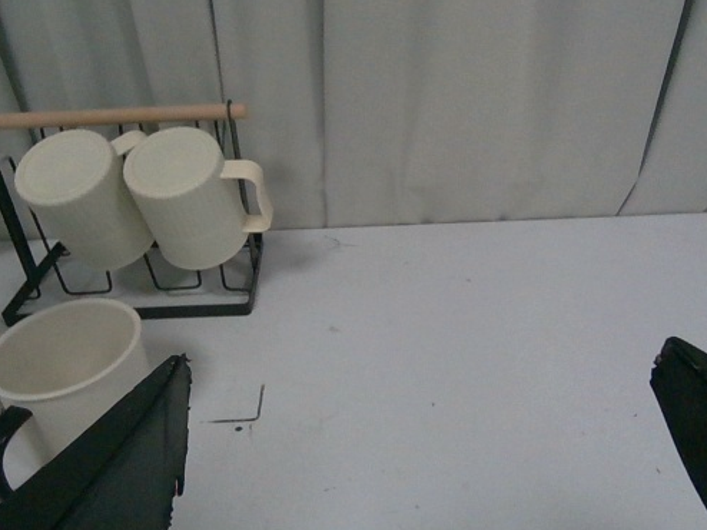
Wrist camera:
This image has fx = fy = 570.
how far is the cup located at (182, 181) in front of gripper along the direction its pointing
0.304 metres
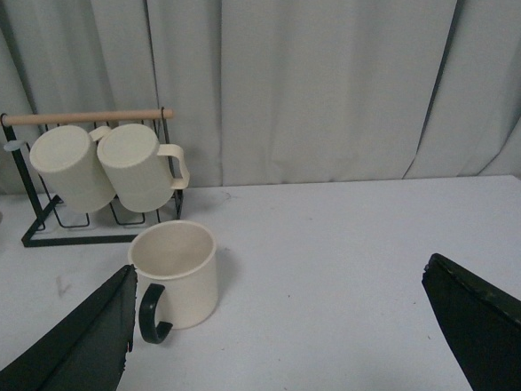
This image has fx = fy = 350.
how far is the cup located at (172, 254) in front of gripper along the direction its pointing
0.265 metres
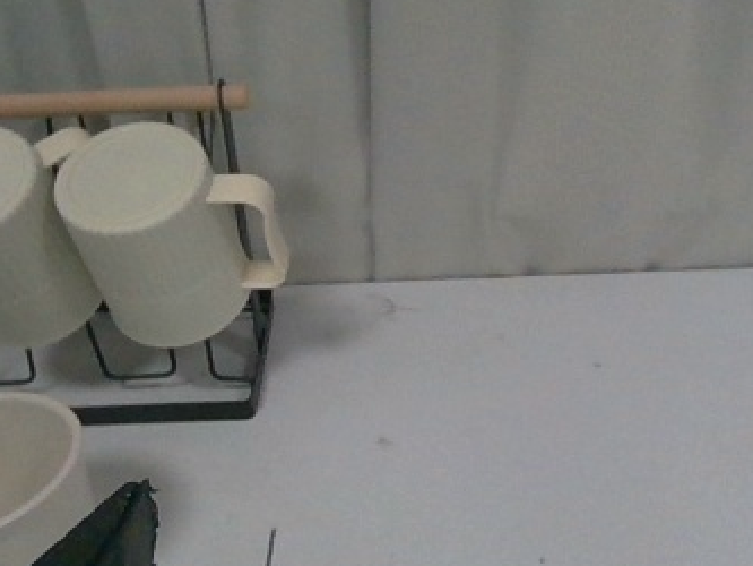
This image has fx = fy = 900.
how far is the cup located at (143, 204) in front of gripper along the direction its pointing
0.307 metres
